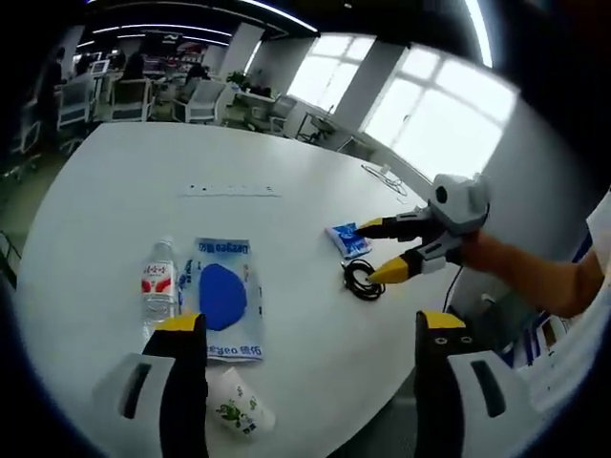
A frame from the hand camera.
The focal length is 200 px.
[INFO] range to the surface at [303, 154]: 1014 millimetres
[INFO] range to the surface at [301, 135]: 3059 millimetres
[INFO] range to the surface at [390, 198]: 1114 millimetres
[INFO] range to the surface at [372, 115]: 2542 millimetres
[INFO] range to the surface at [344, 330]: 327 millimetres
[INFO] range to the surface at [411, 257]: 214 millimetres
